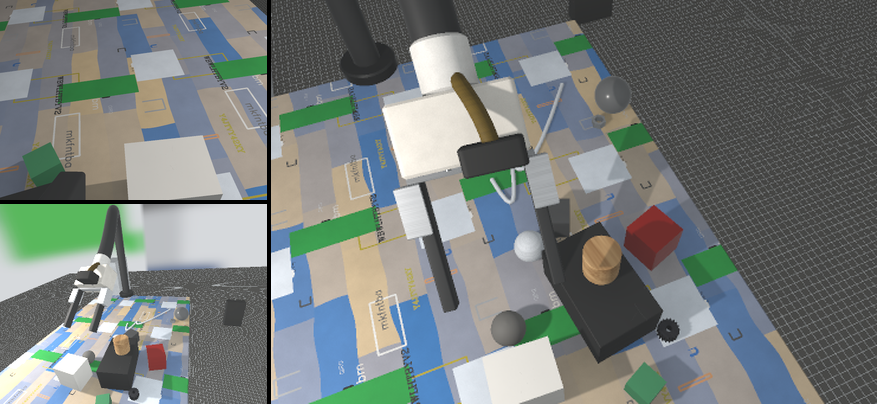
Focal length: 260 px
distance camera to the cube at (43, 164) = 25 cm.
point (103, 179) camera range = 27 cm.
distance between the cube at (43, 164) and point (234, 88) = 26 cm.
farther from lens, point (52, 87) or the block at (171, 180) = Point (52, 87).
